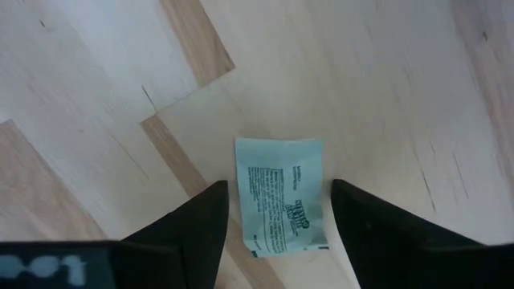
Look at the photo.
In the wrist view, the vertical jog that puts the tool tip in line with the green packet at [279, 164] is 1.8 centimetres up.
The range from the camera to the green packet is 9.4 centimetres.
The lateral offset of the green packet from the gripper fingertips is 0.3 centimetres to the left.
